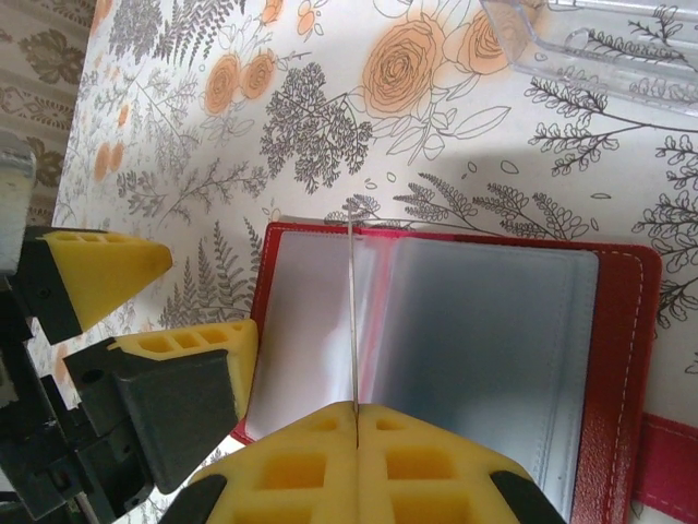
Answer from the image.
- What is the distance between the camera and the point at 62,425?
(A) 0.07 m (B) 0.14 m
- B
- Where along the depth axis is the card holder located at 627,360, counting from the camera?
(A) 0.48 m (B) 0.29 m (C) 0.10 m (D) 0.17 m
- C
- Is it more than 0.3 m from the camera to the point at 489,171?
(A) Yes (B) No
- B
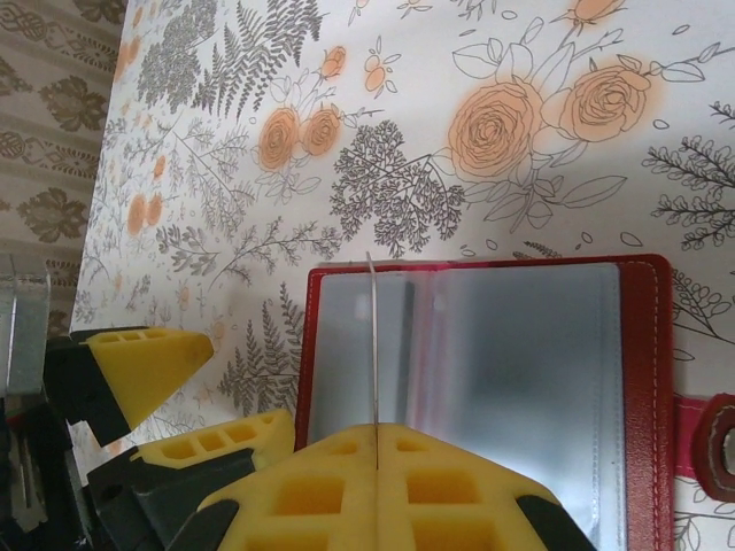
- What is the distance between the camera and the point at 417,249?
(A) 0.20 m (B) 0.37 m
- A
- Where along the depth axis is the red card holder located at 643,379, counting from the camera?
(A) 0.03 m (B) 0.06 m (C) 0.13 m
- C
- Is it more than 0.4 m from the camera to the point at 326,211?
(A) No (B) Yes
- A
